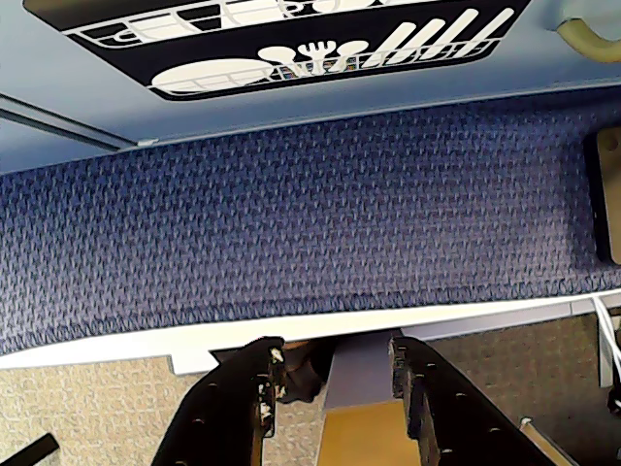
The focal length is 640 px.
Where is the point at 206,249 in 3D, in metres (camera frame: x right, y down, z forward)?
(-0.054, 0.009, 0.272)

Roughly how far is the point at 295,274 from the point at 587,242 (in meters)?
0.129

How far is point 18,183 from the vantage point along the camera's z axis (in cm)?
26.8

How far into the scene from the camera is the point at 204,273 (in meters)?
0.273

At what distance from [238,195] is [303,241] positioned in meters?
0.034

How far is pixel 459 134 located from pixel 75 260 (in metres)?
0.174

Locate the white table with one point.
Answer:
(116,342)

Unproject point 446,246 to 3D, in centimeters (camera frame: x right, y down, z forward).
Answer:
(4.9, 0.7, 27.2)

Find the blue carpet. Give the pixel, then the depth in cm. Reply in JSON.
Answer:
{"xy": [311, 224], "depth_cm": 27.0}

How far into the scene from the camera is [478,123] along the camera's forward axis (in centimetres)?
26.5

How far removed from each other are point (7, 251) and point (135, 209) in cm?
6.3

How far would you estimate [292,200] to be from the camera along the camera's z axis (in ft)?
0.882

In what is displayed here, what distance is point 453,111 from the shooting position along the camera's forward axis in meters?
0.265

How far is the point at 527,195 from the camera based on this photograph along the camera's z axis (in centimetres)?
26.9

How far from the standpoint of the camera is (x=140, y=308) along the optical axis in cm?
27.6

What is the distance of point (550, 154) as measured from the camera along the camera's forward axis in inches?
10.50
